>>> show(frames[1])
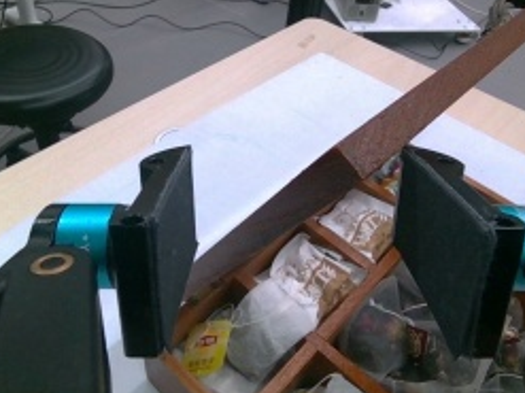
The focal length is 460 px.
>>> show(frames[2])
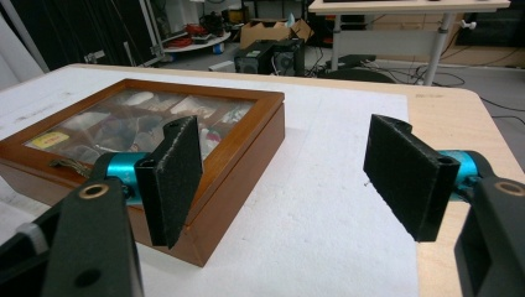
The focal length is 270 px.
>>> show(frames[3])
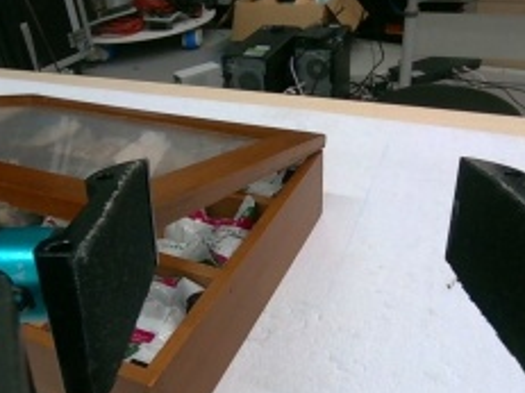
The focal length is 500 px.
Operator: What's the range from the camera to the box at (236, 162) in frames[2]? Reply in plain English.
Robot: The box at (236, 162) in frames[2] sits 23.7 centimetres from the camera.
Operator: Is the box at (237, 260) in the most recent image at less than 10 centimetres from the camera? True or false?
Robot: false
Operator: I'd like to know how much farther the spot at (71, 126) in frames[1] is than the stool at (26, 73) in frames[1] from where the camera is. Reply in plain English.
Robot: The depth of the spot at (71, 126) in frames[1] exceeds that of the stool at (26, 73) in frames[1] by 20.0 centimetres.
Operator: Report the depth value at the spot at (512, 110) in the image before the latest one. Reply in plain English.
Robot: The spot at (512, 110) in the image before the latest one sits 155.4 centimetres from the camera.
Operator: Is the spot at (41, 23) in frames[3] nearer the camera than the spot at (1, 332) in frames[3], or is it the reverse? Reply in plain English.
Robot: Comparing the spot at (41, 23) in frames[3] with the spot at (1, 332) in frames[3], the nearer to the camera is the spot at (1, 332) in frames[3].
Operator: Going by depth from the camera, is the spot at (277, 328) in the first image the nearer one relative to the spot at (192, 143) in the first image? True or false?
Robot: true
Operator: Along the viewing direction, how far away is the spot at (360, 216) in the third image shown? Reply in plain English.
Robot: The estimated depth of the spot at (360, 216) in the third image shown from the camera is 34.6 centimetres.
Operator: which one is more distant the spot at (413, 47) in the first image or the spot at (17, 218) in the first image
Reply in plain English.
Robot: Depth comparison of the spot at (413, 47) in the first image and the spot at (17, 218) in the first image: the farther is the spot at (413, 47) in the first image.
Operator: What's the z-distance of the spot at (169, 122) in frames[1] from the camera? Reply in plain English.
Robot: Measured from the camera, the spot at (169, 122) in frames[1] is 47.0 centimetres away.
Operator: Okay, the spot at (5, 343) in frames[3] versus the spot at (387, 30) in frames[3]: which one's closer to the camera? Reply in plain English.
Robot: Of the spot at (5, 343) in frames[3] and the spot at (387, 30) in frames[3], the one in front from the camera's view is the spot at (5, 343) in frames[3].
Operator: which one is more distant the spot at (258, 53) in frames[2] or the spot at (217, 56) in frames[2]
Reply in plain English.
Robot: Comparing the spot at (217, 56) in frames[2] and the spot at (258, 53) in frames[2], the more distant object is the spot at (217, 56) in frames[2].
